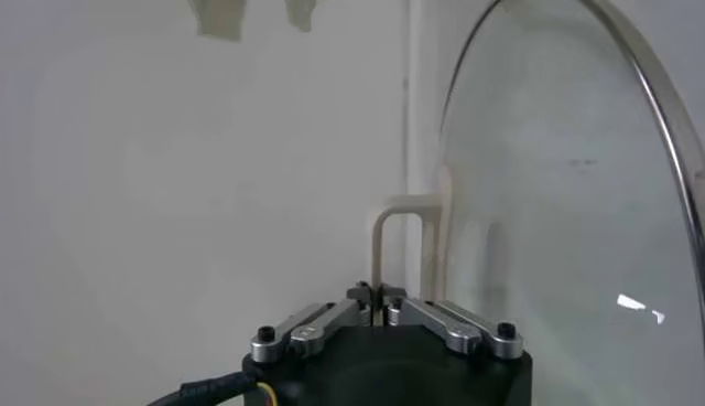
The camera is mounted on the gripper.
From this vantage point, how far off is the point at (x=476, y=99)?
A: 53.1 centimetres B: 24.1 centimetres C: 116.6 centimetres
B: 24.1 centimetres
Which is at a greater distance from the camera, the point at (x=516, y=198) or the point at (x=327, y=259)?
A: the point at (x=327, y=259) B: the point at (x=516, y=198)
A: the point at (x=327, y=259)
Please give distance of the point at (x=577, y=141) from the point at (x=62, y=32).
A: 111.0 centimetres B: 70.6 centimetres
B: 70.6 centimetres
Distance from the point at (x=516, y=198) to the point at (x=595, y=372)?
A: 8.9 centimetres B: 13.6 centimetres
A: 8.9 centimetres
